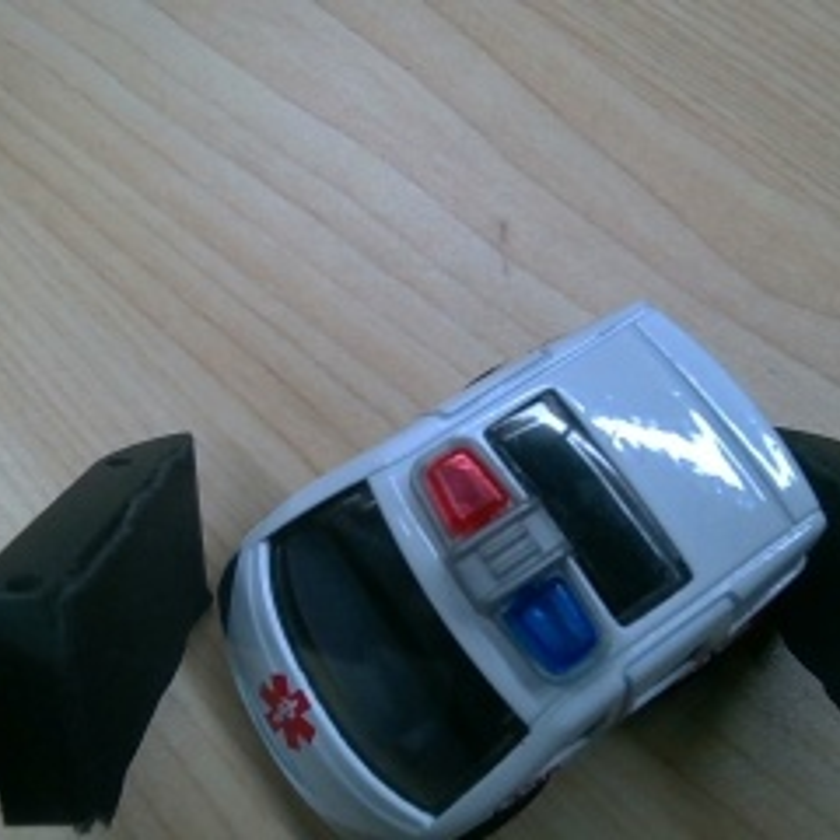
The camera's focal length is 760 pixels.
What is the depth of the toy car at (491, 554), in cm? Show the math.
Actual size ≈ 3.4 cm
Edge pixels: (397, 436), (621, 718)
Apparent size = sqrt((621 - 397)^2 + (718 - 436)^2) = 360 px
Depth = focal length * actual size / apparent size = 760 * 3.4 / 360 = 7.2 cm
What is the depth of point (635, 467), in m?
0.07
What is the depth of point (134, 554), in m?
0.07
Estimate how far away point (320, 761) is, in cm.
7.4
